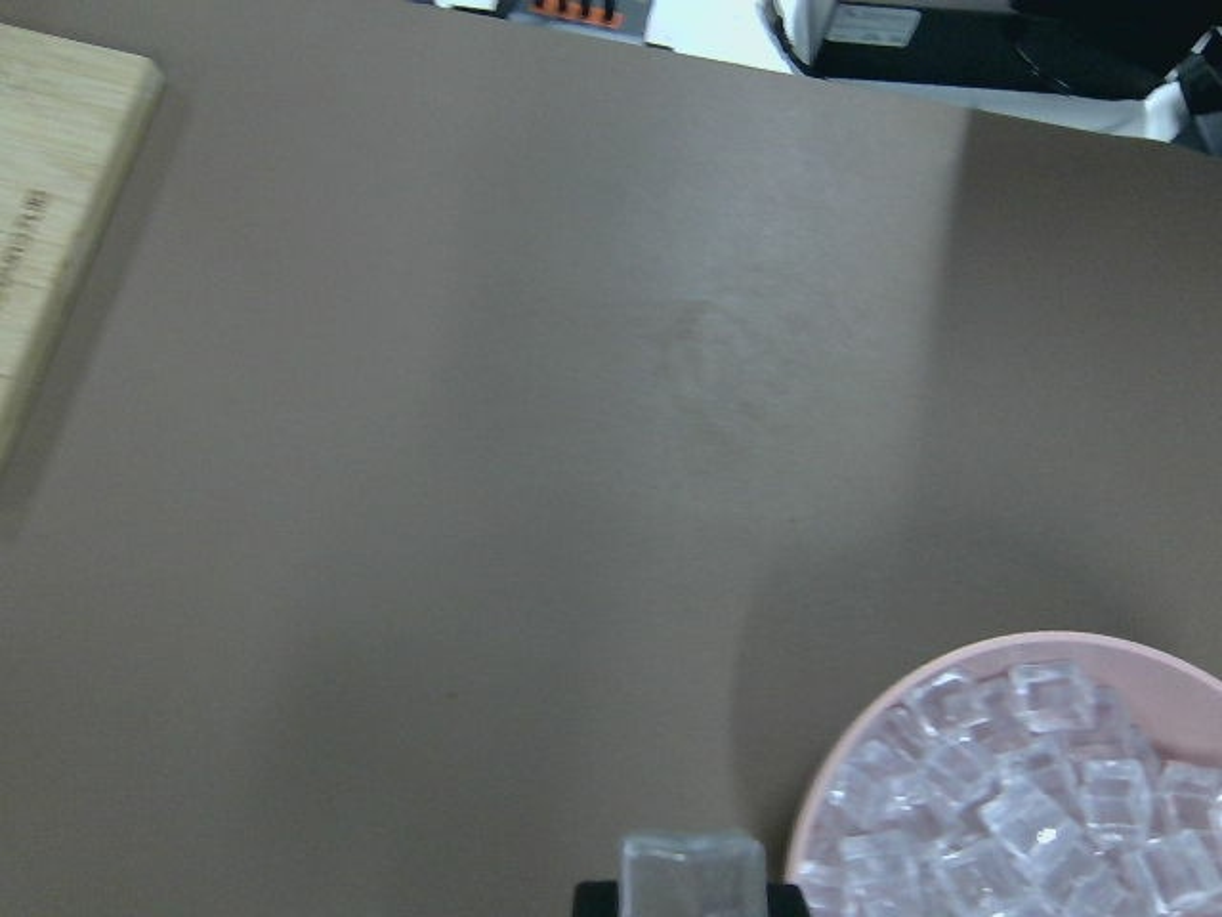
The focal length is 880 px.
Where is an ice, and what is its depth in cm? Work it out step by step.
Pixel: (1114, 793)
Edge pixels: (1113, 762), (1117, 847)
Apparent span = sqrt((1117 - 1113)**2 + (847 - 762)**2) = 85 px
Actual span ~ 3.0 cm
Distance from the camera = focal length * actual span / apparent span = 880 * 3.0 / 85 = 31.1 cm
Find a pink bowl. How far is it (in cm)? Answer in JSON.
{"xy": [1173, 698], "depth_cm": 31.9}
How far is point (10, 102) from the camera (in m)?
0.433
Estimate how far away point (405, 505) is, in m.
0.408
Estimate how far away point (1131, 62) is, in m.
0.545
